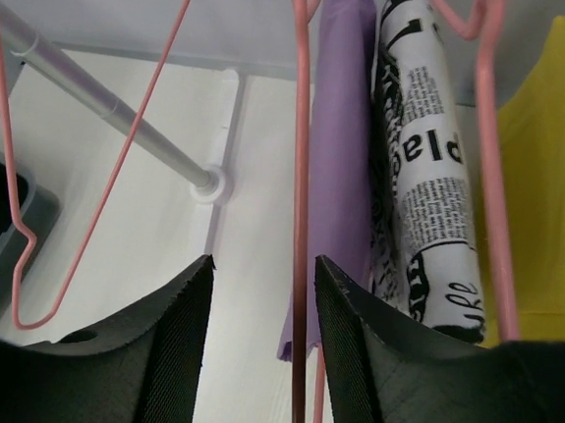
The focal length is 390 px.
What's the depth to the point at x=248, y=163? Use m. Reply in plain English. The camera depth at the point at x=248, y=163 is 0.555 m.
distance camera the point at x=86, y=209
Use m. Reply in plain English. Looking through the camera, the point at x=86, y=209 is about 0.613 m away.
Tell me which of the point at x=74, y=208 and the point at x=380, y=400 sits nearer to the lens. Reply in plain English. Depth-wise, of the point at x=74, y=208 and the point at x=380, y=400, the nearer is the point at x=380, y=400.
Is the point at x=7, y=17 or the point at x=143, y=126 the nearer one? Reply in plain English. Out of the point at x=7, y=17 and the point at x=143, y=126, closest to the camera is the point at x=7, y=17.
How far does the point at x=94, y=346 lie from the point of view of this shot? Use m. Reply in plain English. In camera coordinates, the point at x=94, y=346 has a depth of 0.066 m.
